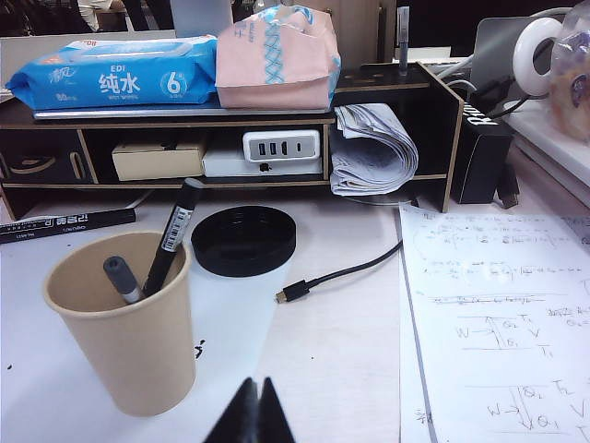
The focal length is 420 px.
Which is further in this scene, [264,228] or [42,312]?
[264,228]

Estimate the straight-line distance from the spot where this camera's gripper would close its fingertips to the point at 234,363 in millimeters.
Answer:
202

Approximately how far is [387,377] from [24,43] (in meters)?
0.647

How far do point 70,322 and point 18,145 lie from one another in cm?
30.5

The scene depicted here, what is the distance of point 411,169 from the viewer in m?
0.388

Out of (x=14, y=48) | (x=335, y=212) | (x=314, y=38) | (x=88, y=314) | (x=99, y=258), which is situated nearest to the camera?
(x=88, y=314)

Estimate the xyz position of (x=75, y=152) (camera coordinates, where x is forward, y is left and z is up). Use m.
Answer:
(0.425, 0.227, 0.068)

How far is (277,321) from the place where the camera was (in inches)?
12.49

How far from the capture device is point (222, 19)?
506 millimetres

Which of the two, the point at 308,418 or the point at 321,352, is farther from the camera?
the point at 321,352

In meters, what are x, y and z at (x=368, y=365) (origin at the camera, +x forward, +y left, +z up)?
(0.279, -0.045, -0.097)

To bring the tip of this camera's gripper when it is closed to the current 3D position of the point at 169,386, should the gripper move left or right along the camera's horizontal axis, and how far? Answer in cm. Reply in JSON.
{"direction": "left", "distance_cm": 6.6}

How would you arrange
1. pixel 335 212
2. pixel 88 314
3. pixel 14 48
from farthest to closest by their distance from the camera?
pixel 14 48 > pixel 335 212 > pixel 88 314

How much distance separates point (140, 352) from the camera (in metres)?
0.216

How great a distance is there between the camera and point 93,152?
0.429 meters

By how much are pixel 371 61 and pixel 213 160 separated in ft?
0.950

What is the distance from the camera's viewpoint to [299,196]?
497mm

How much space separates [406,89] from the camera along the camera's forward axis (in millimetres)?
486

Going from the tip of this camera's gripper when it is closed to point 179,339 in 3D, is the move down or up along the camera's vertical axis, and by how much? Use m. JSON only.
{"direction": "down", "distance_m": 0.029}

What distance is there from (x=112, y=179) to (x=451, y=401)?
382mm

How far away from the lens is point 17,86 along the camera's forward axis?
40.7 centimetres

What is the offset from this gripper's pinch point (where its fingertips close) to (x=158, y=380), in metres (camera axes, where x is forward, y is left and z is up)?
(0.139, 0.070, -0.052)

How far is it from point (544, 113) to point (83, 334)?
22.33 inches

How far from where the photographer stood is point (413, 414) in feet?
0.808

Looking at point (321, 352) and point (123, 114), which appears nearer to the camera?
point (321, 352)

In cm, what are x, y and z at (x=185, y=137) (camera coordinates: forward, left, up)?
(45.7, 12.5, 9.0)

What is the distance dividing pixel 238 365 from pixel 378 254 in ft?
0.554
